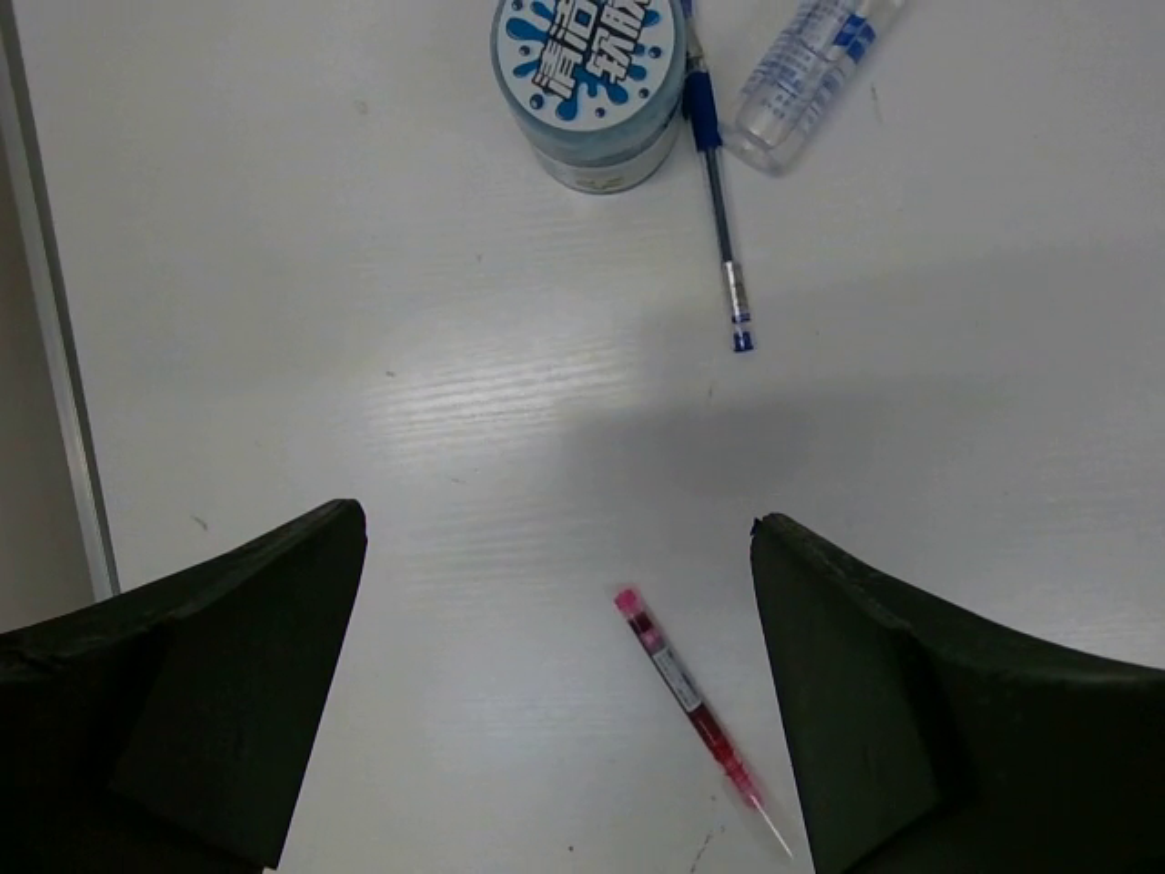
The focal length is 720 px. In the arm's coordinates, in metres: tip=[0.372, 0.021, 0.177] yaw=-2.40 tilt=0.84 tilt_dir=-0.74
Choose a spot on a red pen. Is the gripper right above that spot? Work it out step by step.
Red pen: at (628, 601)
Going straight down, the gripper lands at: (607, 466)
Offset right in the image ≈ 0.010 m
Offset up in the image ≈ -0.059 m
Image right, in the arm's axes = (cos(yaw), sin(yaw)) = (cos(-2.40), sin(-2.40)) = (-0.737, -0.675)
Image up, in the arm's axes = (-sin(yaw), cos(yaw)) = (0.675, -0.737)
Move = offset right × image right + offset up × image up = 0.010 × (-0.737, -0.675) + (-0.059) × (0.675, -0.737) = (-0.047, 0.037) m
Target = tip + move = (0.372, 0.021) + (-0.047, 0.037) = (0.325, 0.058) m
Distance to move = √((-0.047)² + 0.037²) = 0.060 m
Lined up (within 0.02 m)? 0.060 ≥ 0.02, so no
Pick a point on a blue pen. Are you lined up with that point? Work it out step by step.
Blue pen: at (698, 86)
Going straight down, the gripper lands at: (607, 466)
Offset right in the image ≈ 0.036 m
Offset up in the image ≈ 0.155 m
Image right, in the arm's axes = (cos(yaw), sin(yaw)) = (cos(-2.40), sin(-2.40)) = (-0.737, -0.675)
Image up, in the arm's axes = (-sin(yaw), cos(yaw)) = (0.675, -0.737)
Move = offset right × image right + offset up × image up = 0.036 × (-0.737, -0.675) + 0.155 × (0.675, -0.737) = (0.078, -0.139) m
Target = tip + move = (0.372, 0.021) + (0.078, -0.139) = (0.450, -0.118) m
Distance to move = √(0.078² + (-0.139)²) = 0.159 m
Lined up (within 0.02 m)? 0.159 ≥ 0.02, so no
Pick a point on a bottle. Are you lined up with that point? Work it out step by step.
Bottle: at (814, 55)
Going straight down, the gripper lands at: (607, 466)
Offset right in the image ≈ 0.081 m
Offset up in the image ≈ 0.162 m
Image right, in the arm's axes = (cos(yaw), sin(yaw)) = (cos(-2.40), sin(-2.40)) = (-0.737, -0.675)
Image up, in the arm's axes = (-sin(yaw), cos(yaw)) = (0.675, -0.737)
Move = offset right × image right + offset up × image up = 0.081 × (-0.737, -0.675) + 0.162 × (0.675, -0.737) = (0.050, -0.174) m
Target = tip + move = (0.372, 0.021) + (0.050, -0.174) = (0.422, -0.153) m
Distance to move = √(0.050² + (-0.174)²) = 0.181 m
Lined up (within 0.02 m)? 0.181 ≥ 0.02, so no
